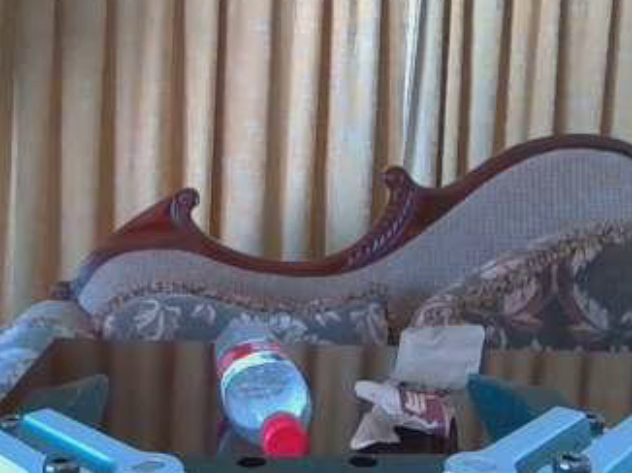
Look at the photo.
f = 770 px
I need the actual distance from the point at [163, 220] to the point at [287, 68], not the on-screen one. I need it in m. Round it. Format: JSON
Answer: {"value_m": 0.8}
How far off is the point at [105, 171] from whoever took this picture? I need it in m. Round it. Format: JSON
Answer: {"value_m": 2.5}
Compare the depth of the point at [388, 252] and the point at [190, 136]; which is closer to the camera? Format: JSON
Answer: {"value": "point at [388, 252]"}
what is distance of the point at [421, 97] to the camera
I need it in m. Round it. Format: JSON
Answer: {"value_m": 2.6}
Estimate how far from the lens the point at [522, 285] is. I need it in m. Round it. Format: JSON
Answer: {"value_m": 1.9}
